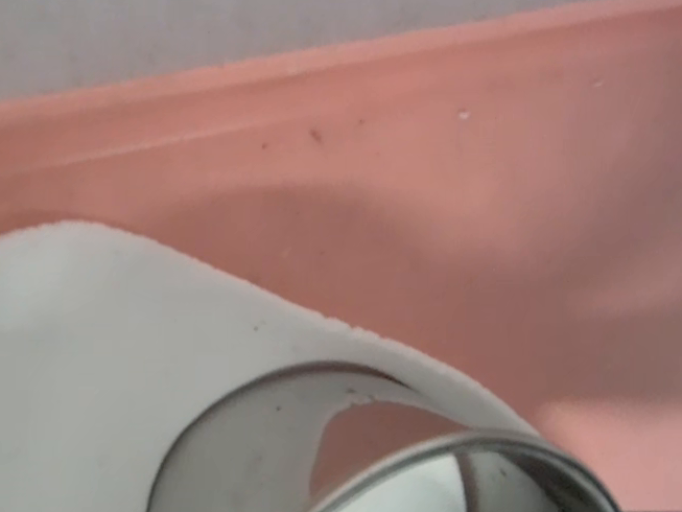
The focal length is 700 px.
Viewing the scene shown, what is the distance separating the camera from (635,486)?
0.167 meters

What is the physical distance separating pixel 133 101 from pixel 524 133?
70 millimetres

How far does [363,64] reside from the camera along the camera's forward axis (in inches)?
4.57

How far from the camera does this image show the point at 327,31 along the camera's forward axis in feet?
0.367

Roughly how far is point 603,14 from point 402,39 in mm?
40

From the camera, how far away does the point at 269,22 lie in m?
0.107

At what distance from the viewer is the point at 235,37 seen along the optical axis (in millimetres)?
104

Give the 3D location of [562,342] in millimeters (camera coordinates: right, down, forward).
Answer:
(39, 16, 149)

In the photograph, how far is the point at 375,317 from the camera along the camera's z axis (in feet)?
0.412

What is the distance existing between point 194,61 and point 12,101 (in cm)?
2.7

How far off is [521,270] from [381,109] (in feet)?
0.134

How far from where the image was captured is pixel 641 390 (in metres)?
0.162

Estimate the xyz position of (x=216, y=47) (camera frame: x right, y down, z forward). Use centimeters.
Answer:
(-1.9, -2.9, 10.3)

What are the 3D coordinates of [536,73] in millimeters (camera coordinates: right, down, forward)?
(31, -29, 134)

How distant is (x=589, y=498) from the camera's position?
108mm

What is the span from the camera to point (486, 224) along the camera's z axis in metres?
0.134
